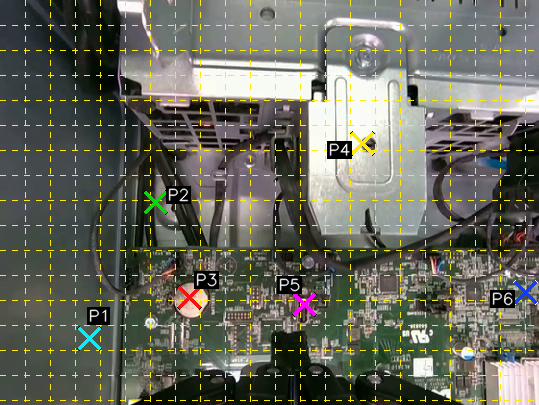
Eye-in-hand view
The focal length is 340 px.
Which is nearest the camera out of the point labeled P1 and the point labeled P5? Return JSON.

{"result": "point labeled P1"}

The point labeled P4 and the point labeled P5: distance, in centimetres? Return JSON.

{"result_cm": 10.4}

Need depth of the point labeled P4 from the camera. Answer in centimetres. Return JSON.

{"result_cm": 13.3}

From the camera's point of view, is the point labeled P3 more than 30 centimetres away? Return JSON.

{"result": false}

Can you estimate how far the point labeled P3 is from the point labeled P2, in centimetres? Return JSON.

{"result_cm": 6.7}

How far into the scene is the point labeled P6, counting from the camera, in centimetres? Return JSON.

{"result_cm": 21.9}

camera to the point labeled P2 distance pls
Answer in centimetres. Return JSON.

{"result_cm": 21.9}

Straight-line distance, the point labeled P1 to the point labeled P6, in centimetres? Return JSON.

{"result_cm": 26.4}

